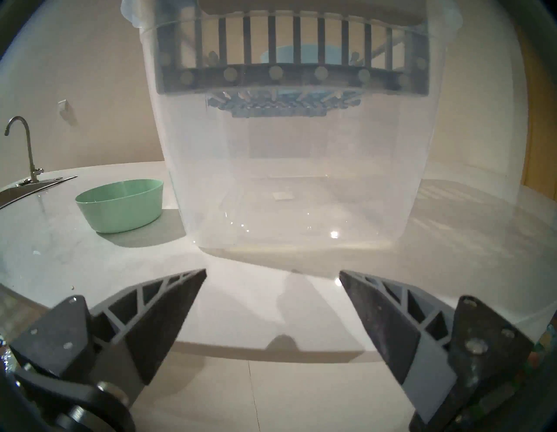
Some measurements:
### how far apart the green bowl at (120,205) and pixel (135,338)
222 millimetres

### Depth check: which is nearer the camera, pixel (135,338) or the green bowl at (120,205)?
Pixel (135,338)

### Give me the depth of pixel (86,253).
202 millimetres

